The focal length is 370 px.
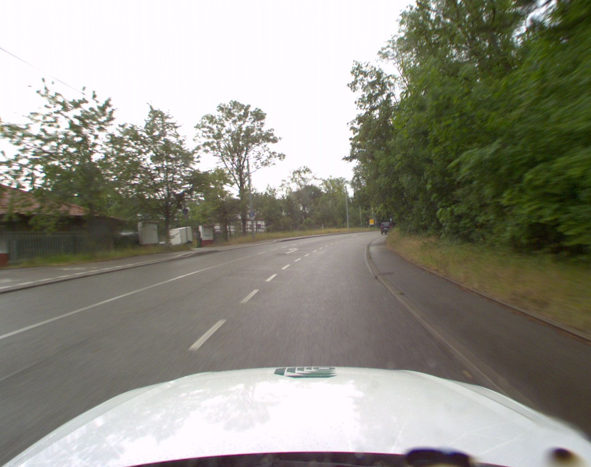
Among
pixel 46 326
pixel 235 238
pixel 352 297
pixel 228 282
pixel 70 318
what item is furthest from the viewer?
pixel 235 238

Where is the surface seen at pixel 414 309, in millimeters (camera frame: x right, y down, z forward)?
(2001, 1270, 6270)

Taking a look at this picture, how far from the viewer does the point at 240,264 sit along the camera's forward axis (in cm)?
1505

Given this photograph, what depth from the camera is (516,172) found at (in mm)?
7705

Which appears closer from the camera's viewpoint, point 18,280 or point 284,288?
point 284,288

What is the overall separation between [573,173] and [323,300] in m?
5.11

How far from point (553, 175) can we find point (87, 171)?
1758cm

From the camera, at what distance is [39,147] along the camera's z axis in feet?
52.2

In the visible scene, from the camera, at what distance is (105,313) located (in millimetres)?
6572

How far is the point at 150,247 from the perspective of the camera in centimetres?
2255

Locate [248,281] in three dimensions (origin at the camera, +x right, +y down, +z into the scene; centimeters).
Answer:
(-132, 133, 1063)

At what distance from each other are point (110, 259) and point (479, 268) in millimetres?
16302

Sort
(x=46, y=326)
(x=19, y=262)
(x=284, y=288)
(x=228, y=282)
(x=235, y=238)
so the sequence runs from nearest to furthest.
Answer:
(x=46, y=326)
(x=284, y=288)
(x=228, y=282)
(x=19, y=262)
(x=235, y=238)

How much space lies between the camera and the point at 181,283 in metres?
10.2

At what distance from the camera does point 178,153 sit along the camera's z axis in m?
22.7

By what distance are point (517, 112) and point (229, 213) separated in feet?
105

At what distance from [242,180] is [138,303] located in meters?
37.2

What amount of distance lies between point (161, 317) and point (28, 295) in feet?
14.0

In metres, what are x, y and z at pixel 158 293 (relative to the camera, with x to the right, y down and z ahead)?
(-3.14, 1.36, 8.63)

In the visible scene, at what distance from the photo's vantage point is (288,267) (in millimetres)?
14015

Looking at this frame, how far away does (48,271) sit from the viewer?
41.7 feet

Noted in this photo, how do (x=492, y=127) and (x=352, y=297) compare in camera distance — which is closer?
(x=352, y=297)

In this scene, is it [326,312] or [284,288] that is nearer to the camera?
[326,312]
